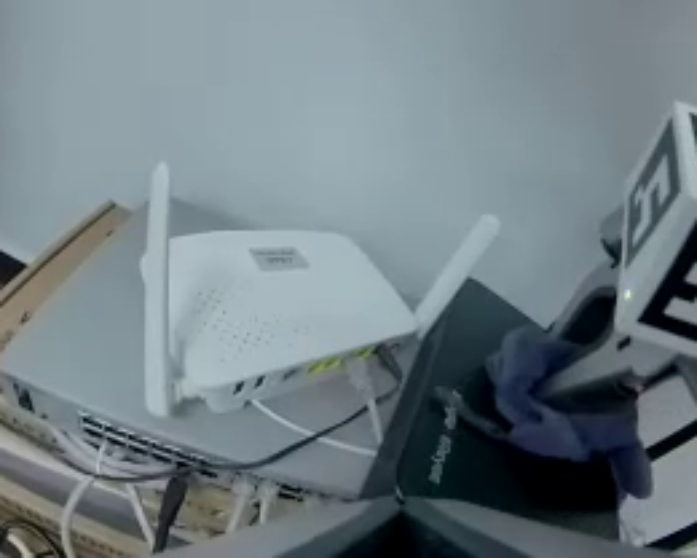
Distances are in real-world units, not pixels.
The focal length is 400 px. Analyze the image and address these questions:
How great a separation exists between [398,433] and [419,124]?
0.864ft

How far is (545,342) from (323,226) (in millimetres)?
264

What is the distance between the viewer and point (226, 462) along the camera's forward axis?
0.21 meters

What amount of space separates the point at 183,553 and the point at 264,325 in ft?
0.57

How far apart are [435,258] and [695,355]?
0.985 feet

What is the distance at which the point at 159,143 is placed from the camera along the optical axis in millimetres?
404

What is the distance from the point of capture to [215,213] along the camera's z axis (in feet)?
1.46

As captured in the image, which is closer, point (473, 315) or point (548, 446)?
point (548, 446)

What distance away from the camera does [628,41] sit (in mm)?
262

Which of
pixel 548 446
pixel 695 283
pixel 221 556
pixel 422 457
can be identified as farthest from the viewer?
pixel 548 446

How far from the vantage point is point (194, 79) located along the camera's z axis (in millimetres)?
358

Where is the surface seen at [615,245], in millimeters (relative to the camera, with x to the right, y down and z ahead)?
(139, -19, 184)

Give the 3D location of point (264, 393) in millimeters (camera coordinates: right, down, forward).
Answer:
(-52, 68, 237)

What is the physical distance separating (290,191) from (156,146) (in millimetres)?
152

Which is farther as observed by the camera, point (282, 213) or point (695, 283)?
point (282, 213)

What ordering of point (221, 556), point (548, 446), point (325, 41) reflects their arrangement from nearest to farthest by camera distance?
point (221, 556) < point (548, 446) < point (325, 41)

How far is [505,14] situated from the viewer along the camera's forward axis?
0.28 meters

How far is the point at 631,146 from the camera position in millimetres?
313

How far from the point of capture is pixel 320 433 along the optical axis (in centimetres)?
23.7

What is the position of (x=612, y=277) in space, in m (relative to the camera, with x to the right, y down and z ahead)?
(0.162, -0.002, 0.217)

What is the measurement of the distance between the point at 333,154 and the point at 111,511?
0.37m

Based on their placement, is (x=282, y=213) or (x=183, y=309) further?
(x=282, y=213)

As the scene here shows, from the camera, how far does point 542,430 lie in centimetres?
23.1
